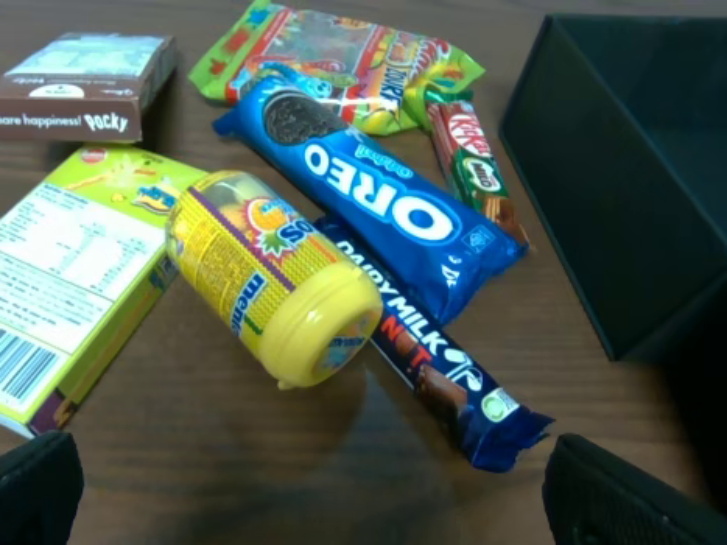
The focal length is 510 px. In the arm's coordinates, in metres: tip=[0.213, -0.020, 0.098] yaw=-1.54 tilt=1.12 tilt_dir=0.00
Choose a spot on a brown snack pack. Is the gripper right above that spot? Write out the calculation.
Brown snack pack: at (75, 95)
Spot straight below the gripper: below the image
Error right in the image ≈ -0.109 m
Error up in the image ≈ 0.188 m
Image right, in the arm's axes = (cos(yaw), sin(yaw)) = (cos(-1.54), sin(-1.54)) = (0.031, -1.000)
Image up, in the arm's axes = (-sin(yaw), cos(yaw)) = (1.000, 0.031)
Move = error right × image right + error up × image up = -0.109 × (0.031, -1.000) + 0.188 × (1.000, 0.031) = (0.185, 0.115) m
New position = tip + move = (0.213, -0.020) + (0.185, 0.115) = (0.398, 0.095) m
Distance to move = √(0.185² + 0.115²) = 0.218 m
Lined up (within 0.02 m)? 0.218 ≥ 0.02, so no
